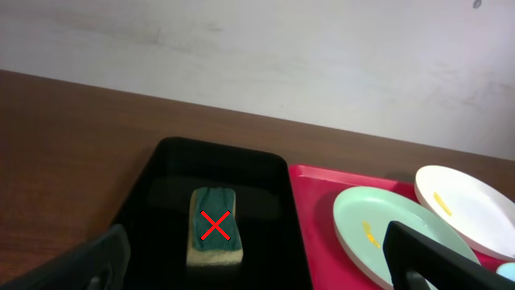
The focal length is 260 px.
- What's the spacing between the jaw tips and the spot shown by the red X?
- 19 cm
